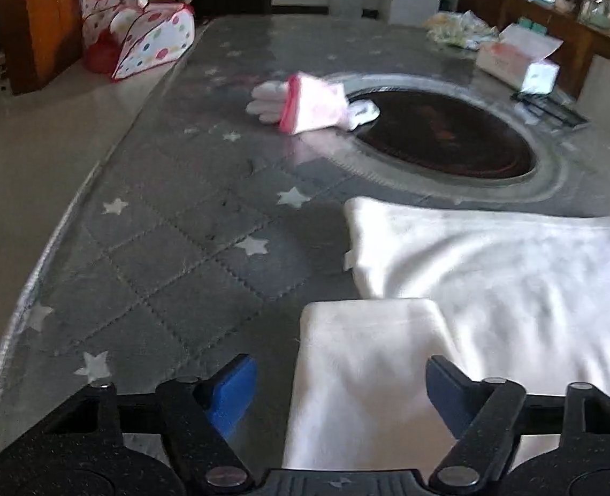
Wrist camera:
Measured from the camera, the closer of the grey star-quilted table at (168, 254) and the tissue box at (519, 64) is the grey star-quilted table.
Measured from the camera, the closer of the point at (495, 464) and the dark round inset at (441, 136) is the point at (495, 464).
Measured from the camera, the closer of the point at (313, 415) and the point at (176, 129) is the point at (313, 415).
Measured from the camera, the closer of the point at (88, 7) and the point at (467, 0) is the point at (88, 7).
Measured from the camera, the closer of the point at (183, 82) and the point at (196, 53) is the point at (183, 82).
The estimated distance from the grey star-quilted table at (168, 254) to the point at (183, 82) is 0.331 m.
A string stretched from the tissue box at (519, 64) to the dark round inset at (441, 136) would measure 0.295 m.
